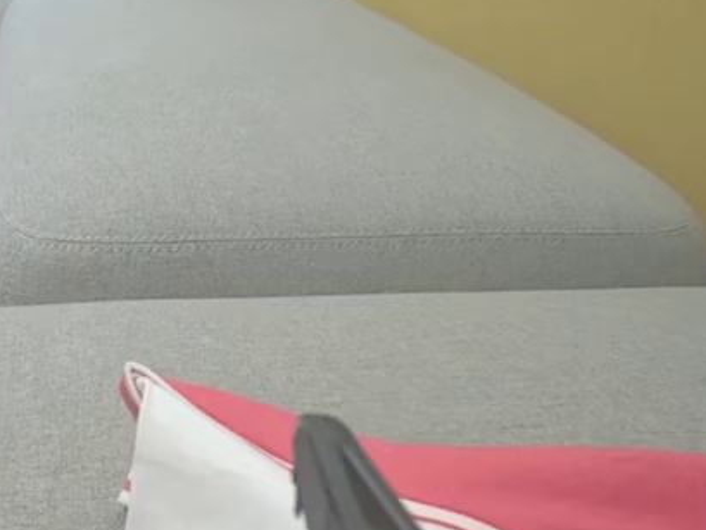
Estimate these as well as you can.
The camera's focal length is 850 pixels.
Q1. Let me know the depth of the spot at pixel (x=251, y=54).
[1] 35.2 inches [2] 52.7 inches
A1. [1]

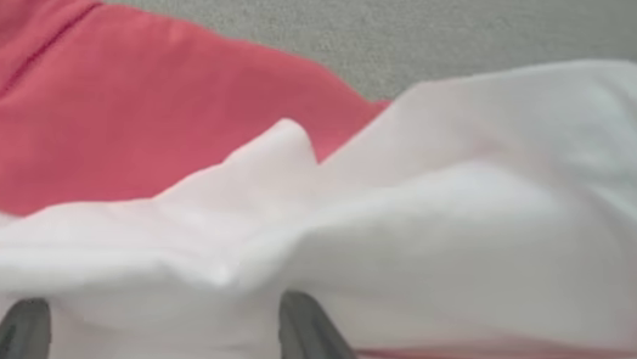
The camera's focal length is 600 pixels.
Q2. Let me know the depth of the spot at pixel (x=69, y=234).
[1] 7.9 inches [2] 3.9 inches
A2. [2]

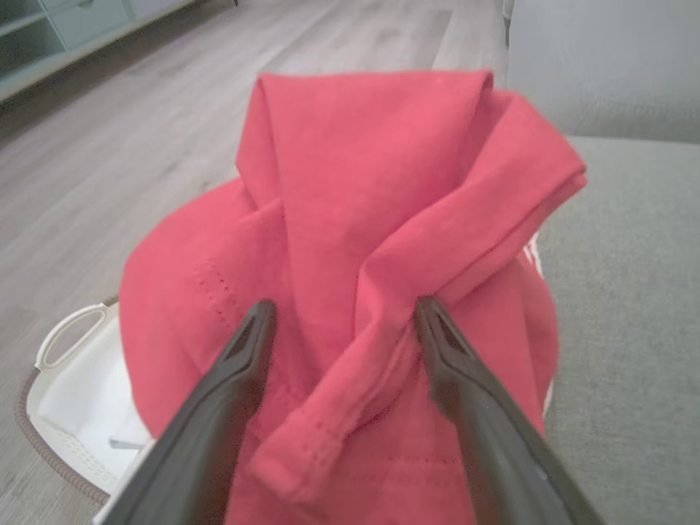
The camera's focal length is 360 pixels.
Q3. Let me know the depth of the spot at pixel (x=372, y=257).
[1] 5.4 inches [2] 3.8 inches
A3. [2]

